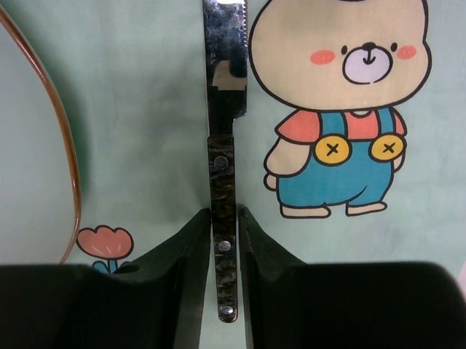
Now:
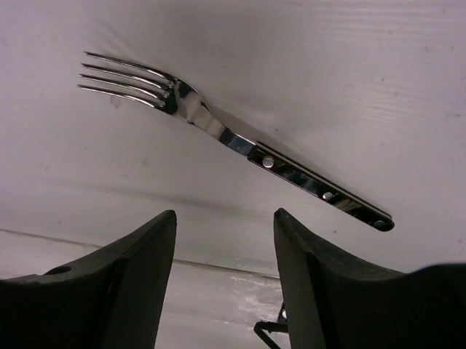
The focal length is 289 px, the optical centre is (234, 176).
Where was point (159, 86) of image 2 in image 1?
out of view
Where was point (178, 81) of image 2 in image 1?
out of view
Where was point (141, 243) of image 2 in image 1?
on the gripper
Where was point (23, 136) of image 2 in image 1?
out of view
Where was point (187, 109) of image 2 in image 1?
out of view
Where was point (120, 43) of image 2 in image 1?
out of view
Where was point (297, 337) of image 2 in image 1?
on the gripper
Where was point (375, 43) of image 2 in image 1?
out of view
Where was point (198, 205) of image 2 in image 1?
out of view
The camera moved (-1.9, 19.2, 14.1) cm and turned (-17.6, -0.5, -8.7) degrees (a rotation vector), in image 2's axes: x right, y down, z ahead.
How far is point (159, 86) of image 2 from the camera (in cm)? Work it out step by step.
In image 1: out of view, so can't triangulate
Depth by eye ~ 16.1 cm
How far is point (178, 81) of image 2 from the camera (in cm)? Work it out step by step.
In image 1: out of view, so can't triangulate
Depth by eye ~ 15.8 cm
